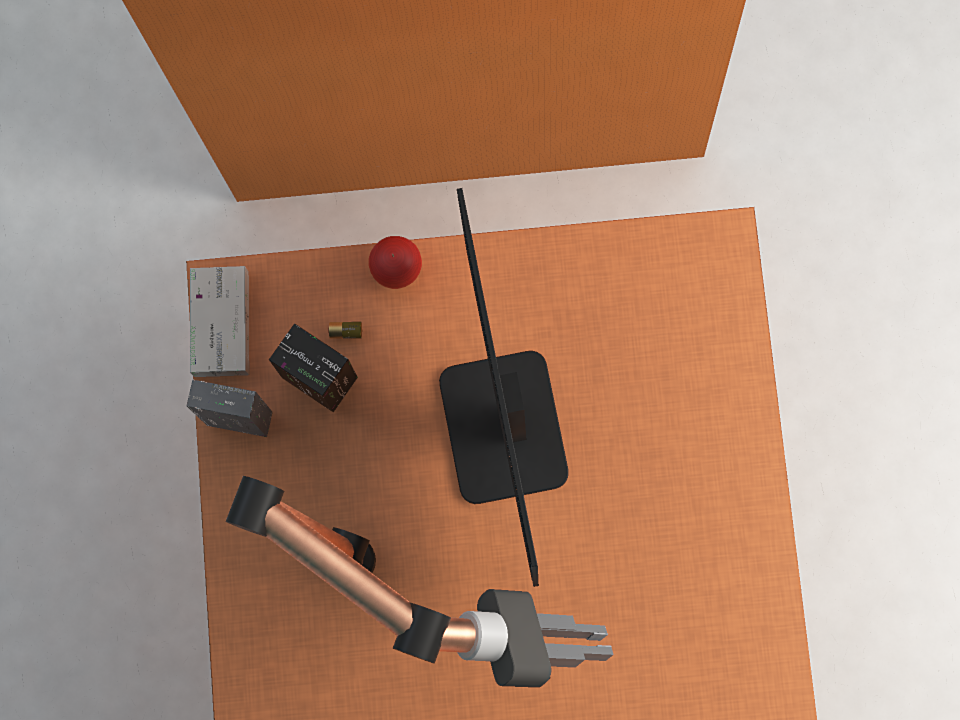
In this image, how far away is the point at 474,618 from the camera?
2512 millimetres

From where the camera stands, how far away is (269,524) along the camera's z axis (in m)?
2.46

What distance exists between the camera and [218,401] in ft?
9.16

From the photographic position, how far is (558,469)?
9.590ft

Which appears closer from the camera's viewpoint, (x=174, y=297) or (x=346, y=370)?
(x=346, y=370)

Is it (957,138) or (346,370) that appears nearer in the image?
(346,370)

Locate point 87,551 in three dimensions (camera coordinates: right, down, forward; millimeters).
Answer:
(-748, 365, 3629)

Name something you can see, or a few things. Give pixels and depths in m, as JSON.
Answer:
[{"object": "box", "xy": [219, 321], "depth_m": 2.958}]

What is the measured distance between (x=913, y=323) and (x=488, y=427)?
1107 mm

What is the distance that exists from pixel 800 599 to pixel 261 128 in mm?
1246

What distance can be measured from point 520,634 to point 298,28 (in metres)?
1.00

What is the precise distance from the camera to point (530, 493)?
9.578 ft

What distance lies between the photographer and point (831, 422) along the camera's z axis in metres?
3.63

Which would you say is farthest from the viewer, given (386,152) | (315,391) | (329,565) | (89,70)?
(89,70)

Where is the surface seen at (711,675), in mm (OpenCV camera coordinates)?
(348, 474, 2864)

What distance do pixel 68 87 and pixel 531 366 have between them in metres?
1.37

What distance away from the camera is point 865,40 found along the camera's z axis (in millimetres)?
3778

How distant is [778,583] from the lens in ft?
9.47
